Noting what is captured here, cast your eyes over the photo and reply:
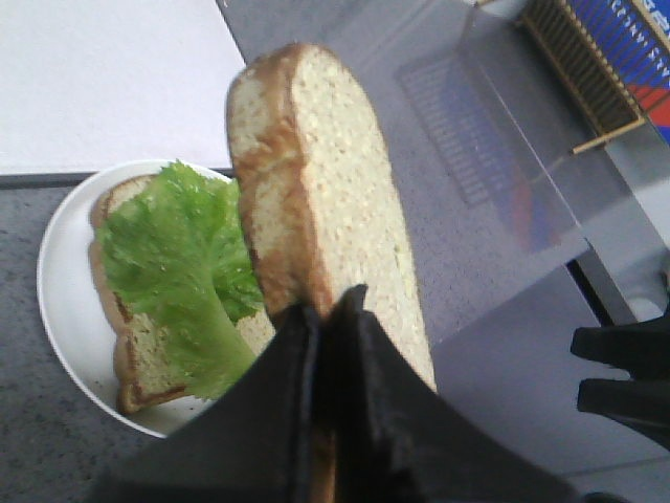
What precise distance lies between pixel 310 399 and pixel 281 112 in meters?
0.064

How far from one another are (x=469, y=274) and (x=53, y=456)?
46.3cm

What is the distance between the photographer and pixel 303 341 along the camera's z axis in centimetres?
10.2

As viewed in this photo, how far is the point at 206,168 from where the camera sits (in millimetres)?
395

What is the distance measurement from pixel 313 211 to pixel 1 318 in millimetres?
224

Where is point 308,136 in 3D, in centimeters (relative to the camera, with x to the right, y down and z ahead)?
(-0.6, -2.1, 12.0)

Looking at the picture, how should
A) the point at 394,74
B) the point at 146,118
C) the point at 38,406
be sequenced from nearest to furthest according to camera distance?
the point at 38,406 < the point at 146,118 < the point at 394,74

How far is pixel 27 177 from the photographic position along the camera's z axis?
0.300 meters

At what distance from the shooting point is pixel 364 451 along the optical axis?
3.00 inches

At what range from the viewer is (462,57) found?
3.279 feet

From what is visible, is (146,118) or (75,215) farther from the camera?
(146,118)

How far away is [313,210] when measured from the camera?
0.115 m

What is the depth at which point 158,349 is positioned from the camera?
0.903ft

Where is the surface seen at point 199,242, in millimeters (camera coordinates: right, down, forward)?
(-83, 9, 314)

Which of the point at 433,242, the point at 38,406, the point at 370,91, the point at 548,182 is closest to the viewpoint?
the point at 38,406

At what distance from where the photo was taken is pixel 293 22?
2.025ft

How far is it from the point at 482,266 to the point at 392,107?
0.238 metres

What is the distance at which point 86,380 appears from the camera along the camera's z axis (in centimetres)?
25.8

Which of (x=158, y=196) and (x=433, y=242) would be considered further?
(x=433, y=242)

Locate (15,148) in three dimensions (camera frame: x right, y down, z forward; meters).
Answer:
(-0.189, -0.047, 0.304)

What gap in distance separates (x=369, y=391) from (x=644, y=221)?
4.890 ft

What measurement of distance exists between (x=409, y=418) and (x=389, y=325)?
7.4 cm

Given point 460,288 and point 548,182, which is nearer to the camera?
point 460,288
